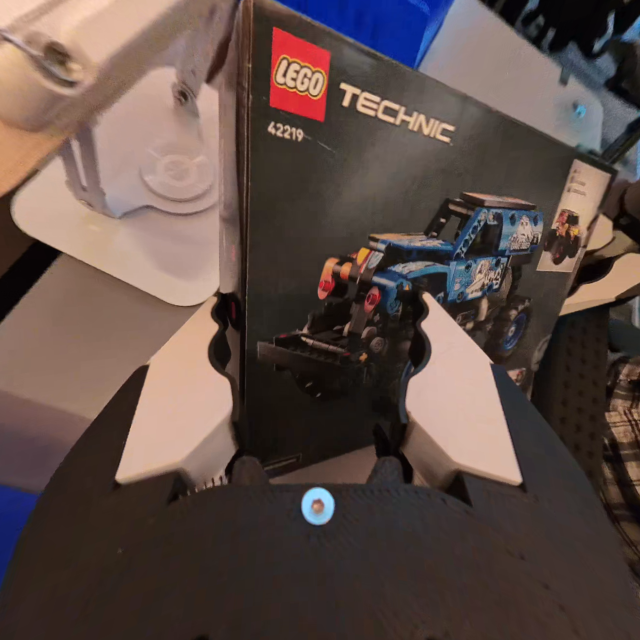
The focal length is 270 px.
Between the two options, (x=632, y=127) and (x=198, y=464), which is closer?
(x=198, y=464)

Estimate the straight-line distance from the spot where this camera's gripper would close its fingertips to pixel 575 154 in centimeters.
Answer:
17.8

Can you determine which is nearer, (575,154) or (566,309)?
(575,154)

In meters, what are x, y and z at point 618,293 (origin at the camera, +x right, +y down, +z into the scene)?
(0.250, -0.022, 0.225)

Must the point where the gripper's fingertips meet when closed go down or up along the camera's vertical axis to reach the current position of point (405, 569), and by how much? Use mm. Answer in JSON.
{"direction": "down", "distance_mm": 54}

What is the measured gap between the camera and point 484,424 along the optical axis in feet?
0.22

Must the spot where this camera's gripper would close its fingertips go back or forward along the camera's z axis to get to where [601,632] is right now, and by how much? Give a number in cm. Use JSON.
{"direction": "back", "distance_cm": 11.2}

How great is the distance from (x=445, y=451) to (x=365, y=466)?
8.72 inches

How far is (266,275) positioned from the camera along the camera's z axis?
105mm

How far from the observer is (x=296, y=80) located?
3.50 inches

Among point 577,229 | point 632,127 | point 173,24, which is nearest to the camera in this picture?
point 173,24

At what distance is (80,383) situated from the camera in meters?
0.20

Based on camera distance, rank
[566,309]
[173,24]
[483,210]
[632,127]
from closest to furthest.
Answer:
[173,24] < [483,210] < [566,309] < [632,127]

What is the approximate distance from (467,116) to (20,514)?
13.37 inches

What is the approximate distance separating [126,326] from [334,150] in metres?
0.22

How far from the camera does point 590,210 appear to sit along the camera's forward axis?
191 millimetres

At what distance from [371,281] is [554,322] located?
0.19 meters

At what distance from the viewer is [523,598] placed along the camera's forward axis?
0.04 meters

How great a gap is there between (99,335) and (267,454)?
17.8 centimetres

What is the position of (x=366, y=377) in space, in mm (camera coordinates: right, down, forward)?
(25, 31, 147)

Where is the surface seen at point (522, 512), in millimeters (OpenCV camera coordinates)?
(39, 37, 52)

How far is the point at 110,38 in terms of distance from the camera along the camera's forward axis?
84mm

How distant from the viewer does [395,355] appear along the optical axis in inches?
5.94

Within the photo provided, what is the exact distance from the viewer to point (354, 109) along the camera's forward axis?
3.93 inches

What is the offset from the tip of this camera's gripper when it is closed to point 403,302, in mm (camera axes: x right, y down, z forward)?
(44, 6, -11)

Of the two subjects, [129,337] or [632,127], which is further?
[632,127]

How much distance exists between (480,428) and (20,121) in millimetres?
160
